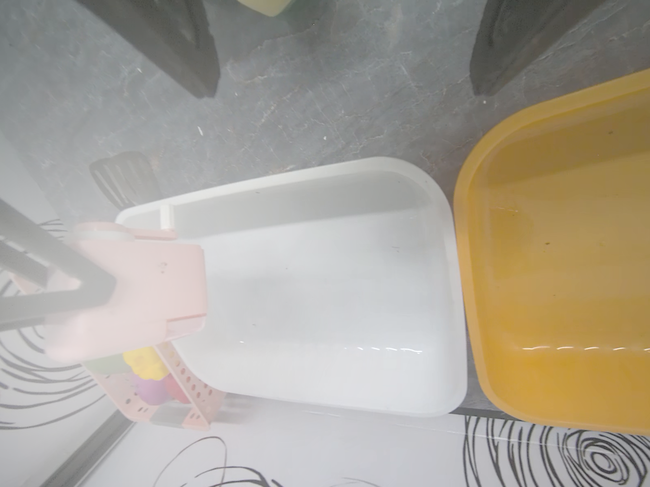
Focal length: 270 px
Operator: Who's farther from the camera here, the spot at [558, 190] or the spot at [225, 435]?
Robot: The spot at [225, 435]
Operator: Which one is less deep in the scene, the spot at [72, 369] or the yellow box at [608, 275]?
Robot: The yellow box at [608, 275]
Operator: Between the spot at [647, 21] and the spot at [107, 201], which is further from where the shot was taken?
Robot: The spot at [107, 201]
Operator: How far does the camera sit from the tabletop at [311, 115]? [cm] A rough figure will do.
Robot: 26 cm
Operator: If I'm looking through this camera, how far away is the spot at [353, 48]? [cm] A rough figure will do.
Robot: 22 cm
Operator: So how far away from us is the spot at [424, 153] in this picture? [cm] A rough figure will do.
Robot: 23 cm
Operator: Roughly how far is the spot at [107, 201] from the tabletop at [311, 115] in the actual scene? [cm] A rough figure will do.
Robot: 34 cm
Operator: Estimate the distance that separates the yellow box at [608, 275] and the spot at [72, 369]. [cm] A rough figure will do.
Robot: 78 cm
